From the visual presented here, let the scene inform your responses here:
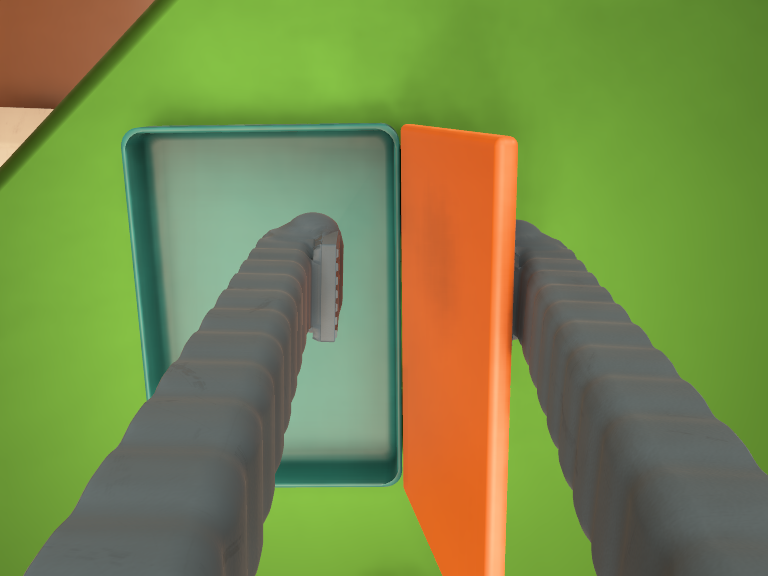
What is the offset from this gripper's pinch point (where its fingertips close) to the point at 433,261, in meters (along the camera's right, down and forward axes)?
(0.009, -0.007, 0.009)

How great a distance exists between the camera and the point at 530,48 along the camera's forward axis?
0.380 m

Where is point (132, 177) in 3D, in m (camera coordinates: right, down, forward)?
(-0.129, -0.057, 0.375)

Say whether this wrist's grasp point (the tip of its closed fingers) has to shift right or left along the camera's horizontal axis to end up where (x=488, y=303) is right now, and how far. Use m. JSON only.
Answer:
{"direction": "right", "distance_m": 0.023}

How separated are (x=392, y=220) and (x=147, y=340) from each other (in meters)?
0.148

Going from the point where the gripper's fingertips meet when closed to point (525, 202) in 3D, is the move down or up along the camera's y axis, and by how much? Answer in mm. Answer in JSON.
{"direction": "up", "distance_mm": 42}

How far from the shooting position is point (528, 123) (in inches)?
15.35

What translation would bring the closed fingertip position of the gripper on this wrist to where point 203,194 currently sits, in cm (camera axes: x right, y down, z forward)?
(-11.0, -4.6, 9.6)

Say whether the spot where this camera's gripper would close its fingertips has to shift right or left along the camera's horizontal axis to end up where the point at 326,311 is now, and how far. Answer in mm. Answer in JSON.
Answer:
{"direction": "left", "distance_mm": 33}

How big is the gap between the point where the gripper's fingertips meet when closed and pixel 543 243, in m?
0.055

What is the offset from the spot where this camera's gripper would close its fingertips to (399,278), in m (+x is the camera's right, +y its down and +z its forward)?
(-0.004, 0.000, 0.079)

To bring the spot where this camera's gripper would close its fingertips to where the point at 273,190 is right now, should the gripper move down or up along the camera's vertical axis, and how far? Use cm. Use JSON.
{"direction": "up", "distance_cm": 4.8}

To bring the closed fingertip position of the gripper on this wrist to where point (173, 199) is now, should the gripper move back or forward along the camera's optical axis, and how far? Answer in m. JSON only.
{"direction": "forward", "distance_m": 0.097}

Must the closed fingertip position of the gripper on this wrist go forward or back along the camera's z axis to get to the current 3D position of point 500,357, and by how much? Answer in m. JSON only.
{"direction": "back", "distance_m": 0.057}

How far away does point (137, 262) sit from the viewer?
0.382m

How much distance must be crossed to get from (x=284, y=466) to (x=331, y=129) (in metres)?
0.199

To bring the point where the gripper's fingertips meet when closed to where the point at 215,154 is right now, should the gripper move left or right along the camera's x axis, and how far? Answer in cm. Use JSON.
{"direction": "left", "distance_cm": 10.3}

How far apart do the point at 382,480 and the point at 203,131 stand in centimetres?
21.3

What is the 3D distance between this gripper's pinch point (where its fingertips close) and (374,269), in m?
0.107

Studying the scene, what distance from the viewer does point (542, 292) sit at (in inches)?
8.84
